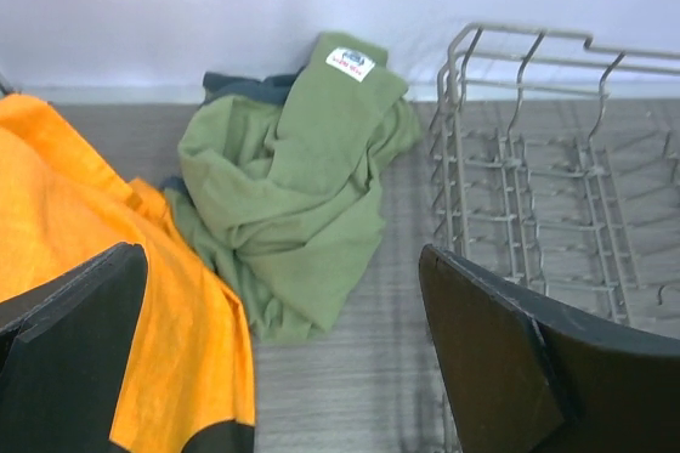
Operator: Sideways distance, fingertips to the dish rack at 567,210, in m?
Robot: 0.270 m to the right
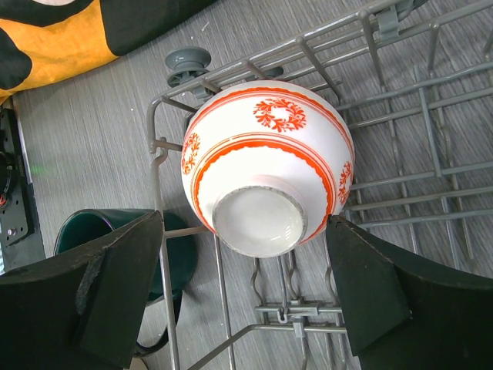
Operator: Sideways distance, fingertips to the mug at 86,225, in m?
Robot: 0.133 m to the left
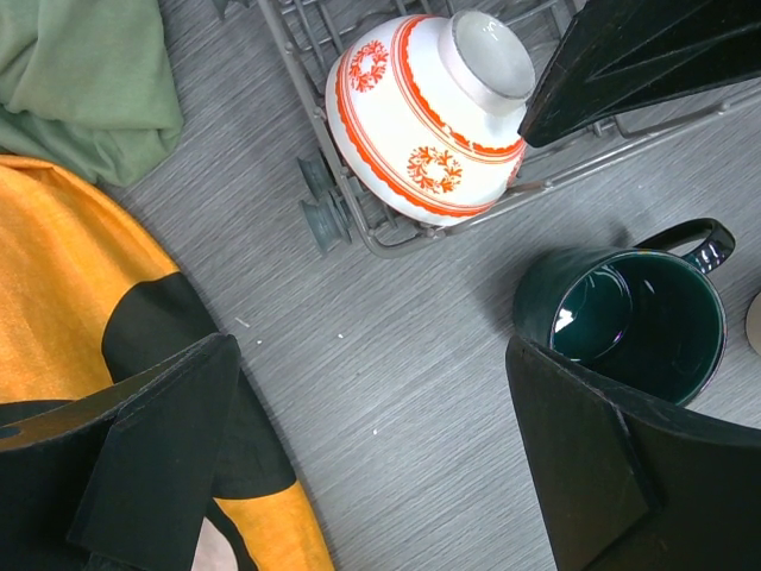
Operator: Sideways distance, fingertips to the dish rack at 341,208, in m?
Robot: 0.015 m to the left
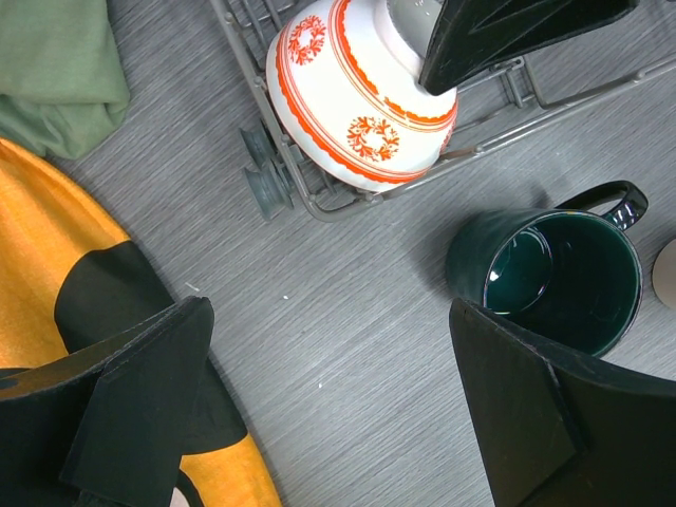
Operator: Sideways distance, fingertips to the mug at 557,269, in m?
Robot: 0.157 m to the right
